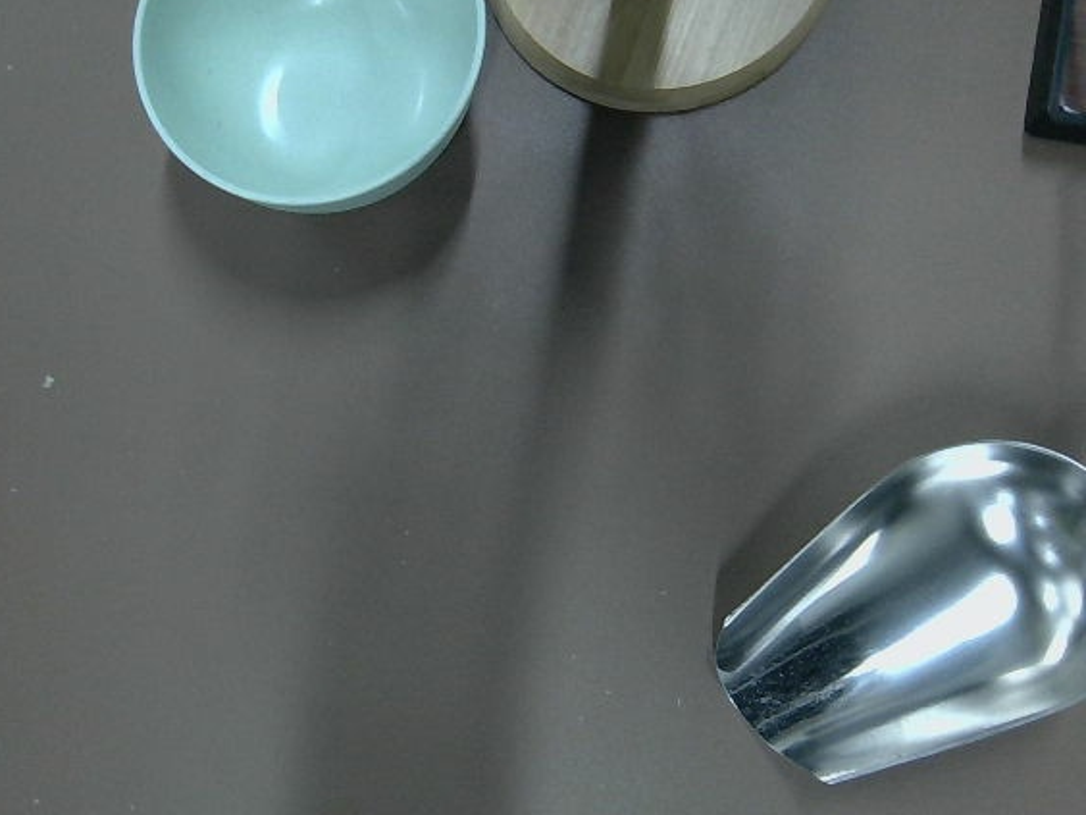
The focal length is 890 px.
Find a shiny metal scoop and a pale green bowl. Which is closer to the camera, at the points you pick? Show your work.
Shiny metal scoop: pixel (921, 630), depth ≈ 32.3 cm
Pale green bowl: pixel (305, 78), depth ≈ 38.0 cm
Depths: 32.3 < 38.0
Closer: shiny metal scoop
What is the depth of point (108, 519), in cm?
37.6
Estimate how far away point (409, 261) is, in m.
0.376
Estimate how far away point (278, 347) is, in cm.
37.7
